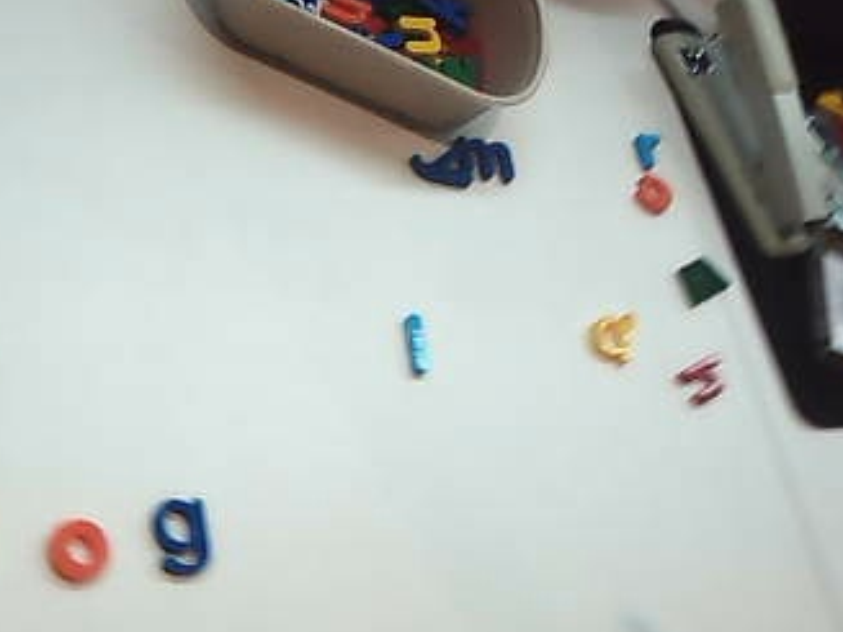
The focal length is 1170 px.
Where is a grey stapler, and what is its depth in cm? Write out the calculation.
Pixel: (730, 78)
Opposite edges: (716, 34), (802, 252)
Size in the image = √((802 − 716)² + (252 − 34)²) = 234 px
Actual size ≈ 14.3 cm
Distance from the camera = focal length × actual size ÷ size in the image = 1170 × 14.3 ÷ 234 = 71.5 cm
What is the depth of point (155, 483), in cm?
49.0
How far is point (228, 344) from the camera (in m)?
0.532
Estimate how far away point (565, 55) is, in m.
0.708
